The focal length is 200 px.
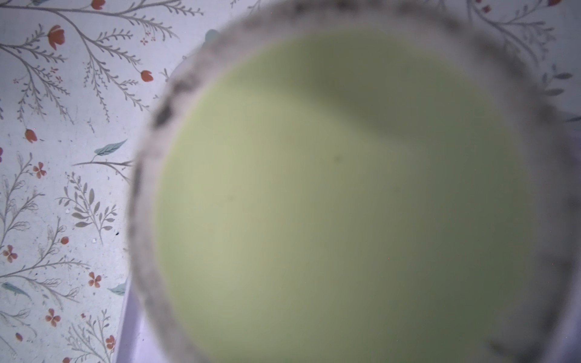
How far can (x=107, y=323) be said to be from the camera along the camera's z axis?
0.16 m

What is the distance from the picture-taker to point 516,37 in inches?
4.41

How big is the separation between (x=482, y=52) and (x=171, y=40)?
0.19 metres

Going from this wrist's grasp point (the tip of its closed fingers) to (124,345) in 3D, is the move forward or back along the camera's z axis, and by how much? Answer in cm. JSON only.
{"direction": "forward", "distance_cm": 5.4}

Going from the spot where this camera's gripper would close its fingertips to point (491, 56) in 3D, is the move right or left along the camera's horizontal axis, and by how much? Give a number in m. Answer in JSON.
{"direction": "right", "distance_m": 0.118}

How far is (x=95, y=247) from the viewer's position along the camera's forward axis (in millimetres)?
159

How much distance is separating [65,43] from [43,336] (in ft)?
0.74

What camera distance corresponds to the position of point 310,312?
4.70 inches

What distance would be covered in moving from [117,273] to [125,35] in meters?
0.17

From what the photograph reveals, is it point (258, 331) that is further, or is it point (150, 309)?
point (150, 309)

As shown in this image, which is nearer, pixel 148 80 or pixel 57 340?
pixel 148 80

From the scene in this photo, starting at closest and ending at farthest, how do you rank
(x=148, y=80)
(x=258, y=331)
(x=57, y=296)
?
(x=258, y=331) < (x=148, y=80) < (x=57, y=296)

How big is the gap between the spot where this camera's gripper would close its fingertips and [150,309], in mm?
113

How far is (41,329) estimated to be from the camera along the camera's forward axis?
0.17 m

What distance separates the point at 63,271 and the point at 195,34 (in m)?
0.20

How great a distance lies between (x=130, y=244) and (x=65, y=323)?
0.09m

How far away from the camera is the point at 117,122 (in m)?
0.15

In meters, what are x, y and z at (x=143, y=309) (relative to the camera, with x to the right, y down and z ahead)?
(-0.101, 0.091, 0.150)

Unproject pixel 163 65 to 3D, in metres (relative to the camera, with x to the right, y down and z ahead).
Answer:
(-0.081, -0.073, 0.142)

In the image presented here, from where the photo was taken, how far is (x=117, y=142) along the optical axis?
0.495 ft

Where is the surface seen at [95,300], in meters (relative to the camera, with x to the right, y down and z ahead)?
(-0.148, 0.093, 0.162)

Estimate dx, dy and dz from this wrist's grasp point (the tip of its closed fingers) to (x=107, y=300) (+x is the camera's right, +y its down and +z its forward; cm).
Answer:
(-13.5, 4.1, 6.6)

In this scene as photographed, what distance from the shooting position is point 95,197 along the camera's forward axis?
0.16 meters

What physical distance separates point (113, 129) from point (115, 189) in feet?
0.14

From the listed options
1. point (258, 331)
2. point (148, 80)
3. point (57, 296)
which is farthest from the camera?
point (57, 296)

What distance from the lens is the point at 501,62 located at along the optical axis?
11.1cm
